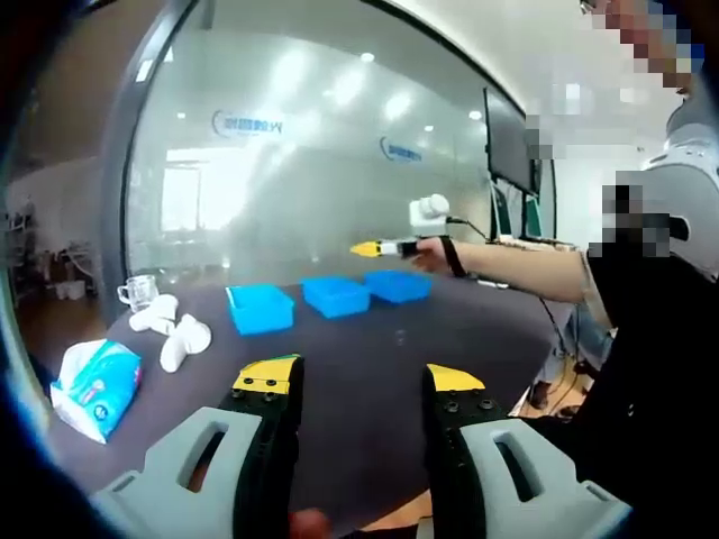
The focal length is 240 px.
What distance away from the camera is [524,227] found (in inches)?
51.23

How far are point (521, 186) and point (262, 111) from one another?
1.132 meters

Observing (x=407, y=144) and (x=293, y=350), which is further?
(x=407, y=144)

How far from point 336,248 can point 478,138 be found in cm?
121.1

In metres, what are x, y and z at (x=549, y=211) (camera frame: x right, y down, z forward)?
(2.560, -0.693, 2.544)

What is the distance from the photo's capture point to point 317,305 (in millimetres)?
530

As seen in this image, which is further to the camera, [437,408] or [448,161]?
[448,161]

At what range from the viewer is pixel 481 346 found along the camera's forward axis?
0.366 m

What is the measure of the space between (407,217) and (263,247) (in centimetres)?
61.8

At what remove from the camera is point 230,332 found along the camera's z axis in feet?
1.252

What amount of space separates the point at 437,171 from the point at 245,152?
88.7cm

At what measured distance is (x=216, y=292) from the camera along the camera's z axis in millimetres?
607

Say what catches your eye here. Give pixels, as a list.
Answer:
- clear glass cup (140, 292)
- tissue pack (96, 386)

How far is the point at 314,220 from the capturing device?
793 millimetres

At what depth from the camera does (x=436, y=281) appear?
0.861m

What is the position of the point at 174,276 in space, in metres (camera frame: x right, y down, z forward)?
(-0.583, 0.047, 0.553)

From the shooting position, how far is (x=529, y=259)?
33.7cm

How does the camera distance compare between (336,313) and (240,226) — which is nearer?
(336,313)
